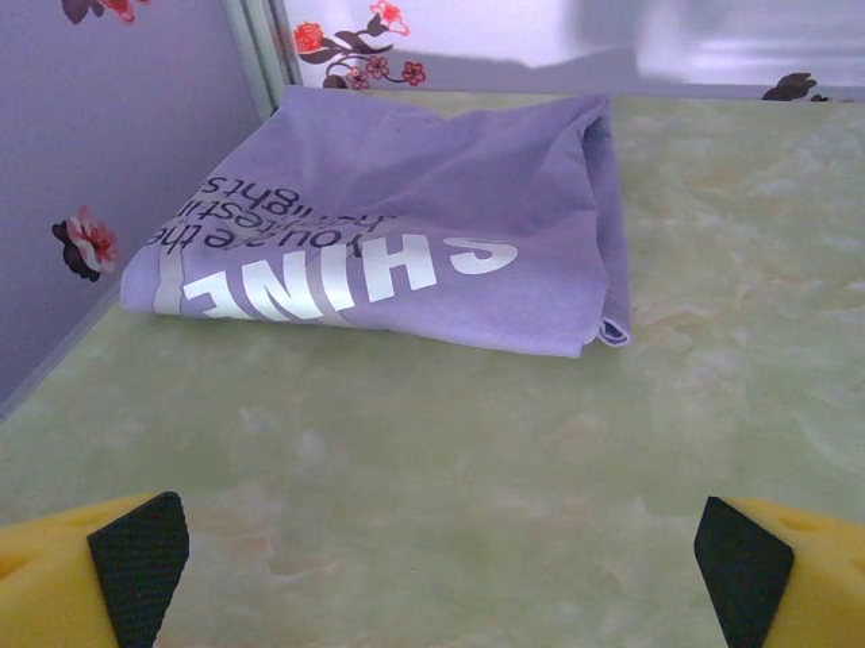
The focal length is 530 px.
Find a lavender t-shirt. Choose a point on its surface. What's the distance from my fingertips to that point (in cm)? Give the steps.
Where the fingertips would meet: at (438, 489), depth ≈ 9.5 cm
Lavender t-shirt: at (407, 230), depth ≈ 22.4 cm
Forward = object depth − fingertip depth = 22.4 − 9.5 = 12.9 cm
Right of the fingertips ≈ -1.2 cm
Down from the fingertips ≈ -6.9 cm
Total distance = √(forward² + right² + down²) = √(12.9² + (-1.2)² + (-6.9)²) = 14.7 cm
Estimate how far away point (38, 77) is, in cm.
27.9
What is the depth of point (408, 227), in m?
0.228
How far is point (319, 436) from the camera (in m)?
0.200
